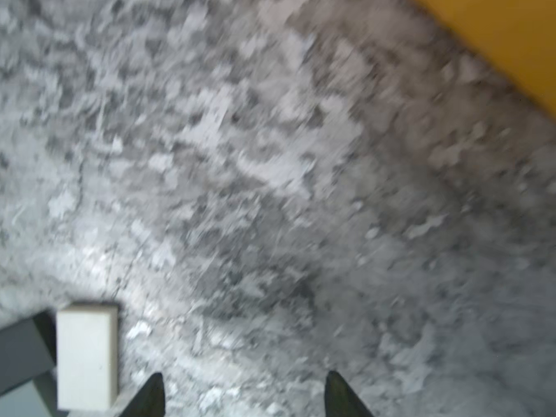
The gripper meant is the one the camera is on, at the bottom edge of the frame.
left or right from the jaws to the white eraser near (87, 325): left
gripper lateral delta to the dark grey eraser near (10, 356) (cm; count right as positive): -11.3
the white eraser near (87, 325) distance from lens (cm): 13.0
